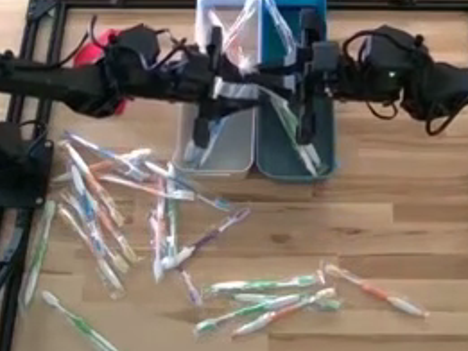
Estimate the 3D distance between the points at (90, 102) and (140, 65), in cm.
10.5
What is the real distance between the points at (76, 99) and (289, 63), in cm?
30.6
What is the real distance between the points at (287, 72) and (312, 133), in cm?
10.8
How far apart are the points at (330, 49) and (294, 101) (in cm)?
10.1
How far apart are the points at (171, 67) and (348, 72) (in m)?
0.261
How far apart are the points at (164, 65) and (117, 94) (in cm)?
8.5
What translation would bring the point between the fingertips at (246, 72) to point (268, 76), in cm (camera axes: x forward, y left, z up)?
-1.1, -3.0, -0.5
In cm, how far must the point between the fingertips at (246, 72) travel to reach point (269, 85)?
3.7
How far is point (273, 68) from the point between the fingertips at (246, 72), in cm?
3.8
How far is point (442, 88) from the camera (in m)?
0.763
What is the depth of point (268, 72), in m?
0.800
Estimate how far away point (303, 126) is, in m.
0.743
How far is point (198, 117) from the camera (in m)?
0.820
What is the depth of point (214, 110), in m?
0.833
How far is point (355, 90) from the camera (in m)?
0.776
